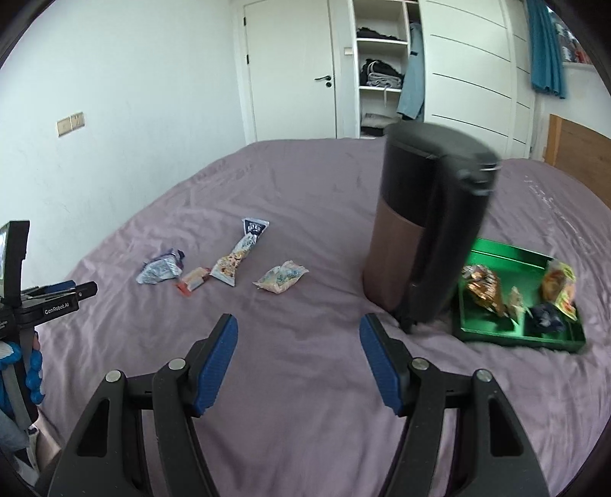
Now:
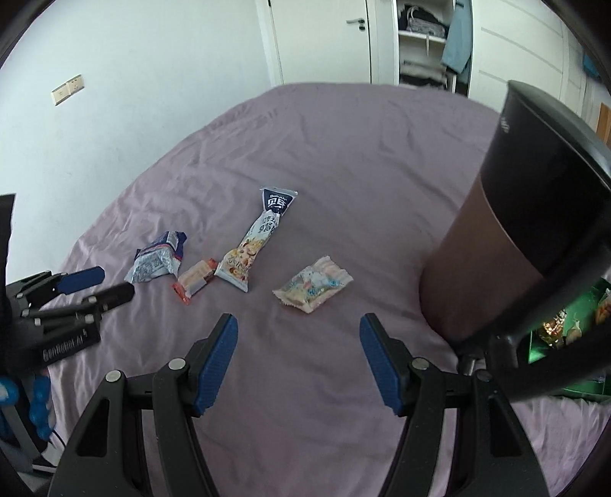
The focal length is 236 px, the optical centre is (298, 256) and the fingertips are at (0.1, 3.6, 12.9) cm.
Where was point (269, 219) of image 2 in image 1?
[249, 238]
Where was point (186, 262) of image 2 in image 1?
[187, 269]
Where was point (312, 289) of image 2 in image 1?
[280, 276]
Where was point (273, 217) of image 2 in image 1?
[252, 237]
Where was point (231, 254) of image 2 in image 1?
[223, 258]
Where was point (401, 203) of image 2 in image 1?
[347, 226]
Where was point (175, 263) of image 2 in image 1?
[178, 270]
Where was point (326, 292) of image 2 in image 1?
[290, 280]
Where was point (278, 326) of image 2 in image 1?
[257, 304]
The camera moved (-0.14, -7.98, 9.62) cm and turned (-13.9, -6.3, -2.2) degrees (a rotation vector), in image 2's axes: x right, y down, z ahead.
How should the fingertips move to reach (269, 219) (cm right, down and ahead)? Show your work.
In image 1: (249, 238)
Lens distortion: small
Corrected for the turn = (249, 238) rotated by (13.9, 6.3, 2.2) degrees = (276, 177)
Shift in y = 177 - 219 = -42 px
Pixels from centre = 177 - 256 = -79 px
Depth = (focal length * move down - pixels from centre * move ahead) / shift = (236 * (-7.98) - (-79) * 9.62) / (-42) = (-1883.28 - (-759.98)) / (-42) = -1123.3 / (-42) = 26.7 cm
Right of the camera = (x - centre x) * depth / focal length = (269 - 298) * 26.7 / 236 = -3.3 cm
Down from the camera = (y - centre y) * depth / focal length = (219 - 256) * 26.7 / 236 = -4.2 cm
From the fingertips = (right, down, depth) - fingertips = (-3.3, -4.2, 26.7) - (0.1, 3.6, 12.9) = (-3.4, -7.8, 13.8) cm
Would closing now pinch that exact spot? no
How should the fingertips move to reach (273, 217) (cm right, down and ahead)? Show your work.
In image 1: (252, 237)
Lens distortion: small
Corrected for the turn = (252, 237) rotated by (13.9, 6.3, 2.2) degrees = (279, 176)
Shift in y = 176 - 217 = -41 px
Pixels from centre = 176 - 256 = -80 px
Depth = (focal length * move down - pixels from centre * move ahead) / shift = (236 * (-7.98) - (-80) * 9.62) / (-41) = (-1883.28 - (-769.6)) / (-41) = -1113.68 / (-41) = 27.2 cm
Right of the camera = (x - centre x) * depth / focal length = (273 - 298) * 27.2 / 236 = -2.9 cm
Down from the camera = (y - centre y) * depth / focal length = (217 - 256) * 27.2 / 236 = -4.5 cm
From the fingertips = (right, down, depth) - fingertips = (-2.9, -4.5, 27.2) - (0.1, 3.6, 12.9) = (-3.0, -8.1, 14.3) cm
Would closing now pinch that exact spot? no
